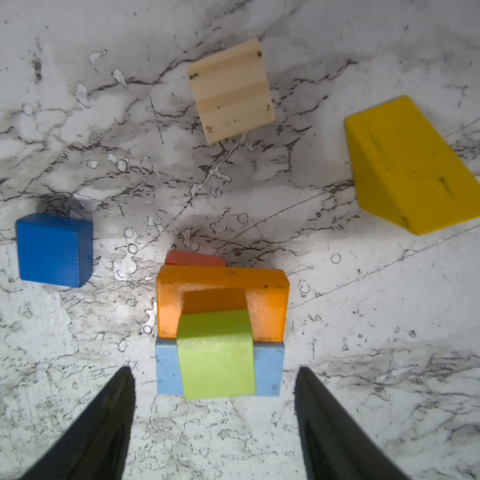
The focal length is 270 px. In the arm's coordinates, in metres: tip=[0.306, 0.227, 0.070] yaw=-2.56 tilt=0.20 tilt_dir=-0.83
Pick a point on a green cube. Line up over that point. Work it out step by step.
Green cube: at (215, 357)
Going straight down, the gripper lands at: (214, 356)
Error right in the image ≈ 0.000 m
Error up in the image ≈ 0.000 m
Image right, in the arm's axes = (cos(yaw), sin(yaw)) = (cos(-2.56), sin(-2.56)) = (-0.836, -0.549)
Image up, in the arm's axes = (-sin(yaw), cos(yaw)) = (0.549, -0.836)
Move = error right × image right + error up × image up = 0.000 × (-0.836, -0.549) + 0.000 × (0.549, -0.836) = (0.000, 0.000) m
New position = tip + move = (0.306, 0.227) + (0.000, 0.000) = (0.306, 0.227) m
Length of the move = √(0.000² + 0.000²) = 0.000 m
Lined up to begin with (within 0.02 m)? 0.000 < 0.02, so yes
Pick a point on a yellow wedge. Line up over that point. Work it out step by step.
Yellow wedge: at (416, 166)
Going straight down, the gripper lands at: (214, 356)
Error right in the image ≈ 0.077 m
Error up in the image ≈ 0.069 m
Image right, in the arm's axes = (cos(yaw), sin(yaw)) = (cos(-2.56), sin(-2.56)) = (-0.836, -0.549)
Image up, in the arm's axes = (-sin(yaw), cos(yaw)) = (0.549, -0.836)
Move = error right × image right + error up × image up = 0.077 × (-0.836, -0.549) + 0.069 × (0.549, -0.836) = (-0.026, -0.100) m
New position = tip + move = (0.306, 0.227) + (-0.026, -0.100) = (0.280, 0.127) m
Length of the move = √((-0.026)² + (-0.100)²) = 0.103 m
Lined up to begin with (within 0.02 m)? 0.103 ≥ 0.02, so no
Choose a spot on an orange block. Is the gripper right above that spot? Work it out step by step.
Orange block: at (267, 299)
Going straight down, the gripper lands at: (214, 356)
Error right in the image ≈ 0.023 m
Error up in the image ≈ 0.016 m
Image right, in the arm's axes = (cos(yaw), sin(yaw)) = (cos(-2.56), sin(-2.56)) = (-0.836, -0.549)
Image up, in the arm's axes = (-sin(yaw), cos(yaw)) = (0.549, -0.836)
Move = error right × image right + error up × image up = 0.023 × (-0.836, -0.549) + 0.016 × (0.549, -0.836) = (-0.010, -0.026) m
New position = tip + move = (0.306, 0.227) + (-0.010, -0.026) = (0.296, 0.201) m
Length of the move = √((-0.010)² + (-0.026)²) = 0.028 m
Lined up (within 0.02 m)? 0.028 ≥ 0.02, so no
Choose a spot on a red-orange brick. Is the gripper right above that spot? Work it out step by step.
Red-orange brick: at (194, 257)
Going straight down, the gripper lands at: (214, 356)
Error right in the image ≈ -0.012 m
Error up in the image ≈ 0.026 m
Image right, in the arm's axes = (cos(yaw), sin(yaw)) = (cos(-2.56), sin(-2.56)) = (-0.836, -0.549)
Image up, in the arm's axes = (-sin(yaw), cos(yaw)) = (0.549, -0.836)
Move = error right × image right + error up × image up = -0.012 × (-0.836, -0.549) + 0.026 × (0.549, -0.836) = (0.024, -0.015) m
New position = tip + move = (0.306, 0.227) + (0.024, -0.015) = (0.330, 0.212) m
Length of the move = √(0.024² + (-0.015)²) = 0.028 m
Lined up (within 0.02 m)? 0.028 ≥ 0.02, so no
